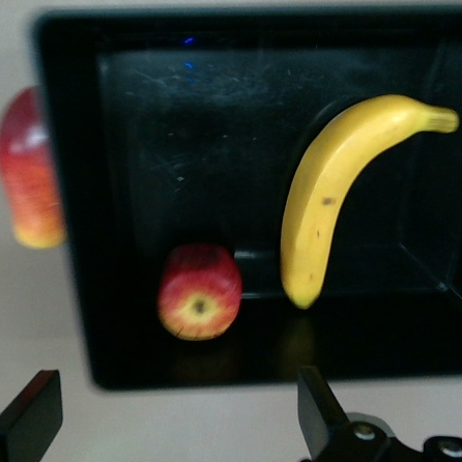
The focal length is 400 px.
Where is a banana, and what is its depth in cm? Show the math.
Location: (377, 122)
Opposite edges: (281, 260), (414, 99)
Size in the image = √((414 − 281)² + (260 − 99)²) = 209 px
True size ≈ 15.2 cm
Depth = focal length × true size ÷ size in the image = 400 × 15.2 ÷ 209 = 29.1 cm
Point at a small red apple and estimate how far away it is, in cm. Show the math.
Location: (200, 285)
Opposite edges: (194, 340), (206, 244)
Size in the image = √((206 − 194)² + (340 − 244)²) = 97 px
True size ≈ 7.6 cm
Depth = focal length × true size ÷ size in the image = 400 × 7.6 ÷ 97 = 31.3 cm
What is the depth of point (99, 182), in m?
0.290
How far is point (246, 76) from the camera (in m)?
0.291
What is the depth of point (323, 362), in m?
0.299
